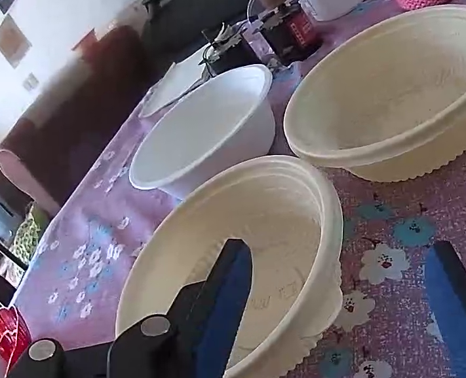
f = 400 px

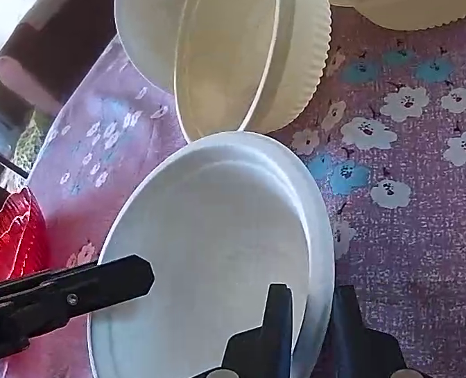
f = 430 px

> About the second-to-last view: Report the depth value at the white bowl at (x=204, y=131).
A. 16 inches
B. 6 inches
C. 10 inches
A. 16 inches
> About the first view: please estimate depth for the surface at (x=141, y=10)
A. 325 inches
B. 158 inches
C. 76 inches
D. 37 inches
C. 76 inches
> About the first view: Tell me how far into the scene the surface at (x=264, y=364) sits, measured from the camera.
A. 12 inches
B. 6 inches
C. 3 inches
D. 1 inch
B. 6 inches
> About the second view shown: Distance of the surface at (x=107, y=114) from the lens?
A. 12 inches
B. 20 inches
B. 20 inches
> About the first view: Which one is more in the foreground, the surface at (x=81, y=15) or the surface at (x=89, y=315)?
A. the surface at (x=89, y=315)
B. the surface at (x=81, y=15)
A. the surface at (x=89, y=315)
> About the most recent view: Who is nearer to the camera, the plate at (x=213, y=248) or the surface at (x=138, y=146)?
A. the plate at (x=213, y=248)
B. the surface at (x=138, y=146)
A. the plate at (x=213, y=248)
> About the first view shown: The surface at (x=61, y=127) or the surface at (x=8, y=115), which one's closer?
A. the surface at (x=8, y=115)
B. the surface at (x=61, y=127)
B. the surface at (x=61, y=127)
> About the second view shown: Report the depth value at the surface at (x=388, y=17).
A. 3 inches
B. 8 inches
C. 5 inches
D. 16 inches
B. 8 inches
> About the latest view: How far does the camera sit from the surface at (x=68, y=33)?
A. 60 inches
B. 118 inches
A. 60 inches
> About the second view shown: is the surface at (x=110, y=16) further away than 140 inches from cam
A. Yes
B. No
B. No
